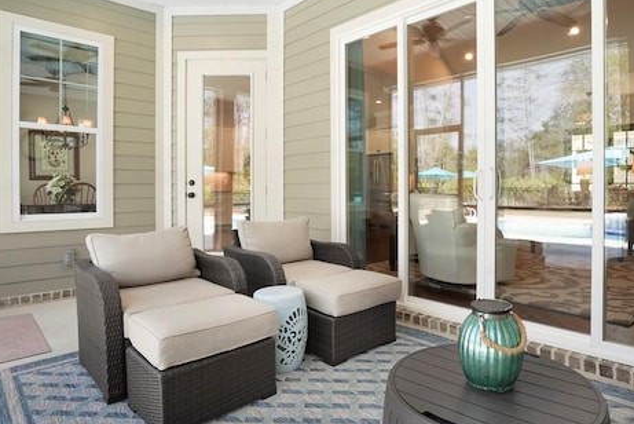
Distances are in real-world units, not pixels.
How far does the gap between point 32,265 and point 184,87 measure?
93.1 inches

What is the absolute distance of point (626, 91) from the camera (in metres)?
2.43

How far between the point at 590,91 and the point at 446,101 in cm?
106

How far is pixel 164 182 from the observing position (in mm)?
4950

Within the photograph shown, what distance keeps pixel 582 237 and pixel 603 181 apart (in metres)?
0.72

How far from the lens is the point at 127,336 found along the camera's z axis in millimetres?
2245

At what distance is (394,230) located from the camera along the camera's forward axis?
12.0 ft

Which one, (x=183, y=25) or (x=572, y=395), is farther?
(x=183, y=25)

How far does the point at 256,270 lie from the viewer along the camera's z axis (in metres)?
3.03

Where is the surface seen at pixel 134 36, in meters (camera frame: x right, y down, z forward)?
(-2.02, -1.97, 4.71)

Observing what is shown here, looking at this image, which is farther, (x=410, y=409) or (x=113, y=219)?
(x=113, y=219)

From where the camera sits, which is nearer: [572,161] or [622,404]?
[622,404]

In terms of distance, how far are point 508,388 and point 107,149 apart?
14.7 feet

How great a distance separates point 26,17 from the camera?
13.5 ft

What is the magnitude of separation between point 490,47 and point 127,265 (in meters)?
2.84

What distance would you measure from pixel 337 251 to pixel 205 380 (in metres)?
1.64

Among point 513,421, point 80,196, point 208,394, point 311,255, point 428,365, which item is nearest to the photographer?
point 513,421

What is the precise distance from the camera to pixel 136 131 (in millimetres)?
4785

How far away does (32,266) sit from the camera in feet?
14.0

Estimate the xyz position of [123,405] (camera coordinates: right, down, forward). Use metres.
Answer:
(-0.98, 0.99, 2.28)

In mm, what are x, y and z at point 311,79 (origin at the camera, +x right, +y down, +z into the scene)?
(-46, -1426, 4377)

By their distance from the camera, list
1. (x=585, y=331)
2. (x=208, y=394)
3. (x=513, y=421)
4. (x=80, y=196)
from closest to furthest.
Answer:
(x=513, y=421)
(x=208, y=394)
(x=585, y=331)
(x=80, y=196)

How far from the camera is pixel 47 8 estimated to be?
166 inches
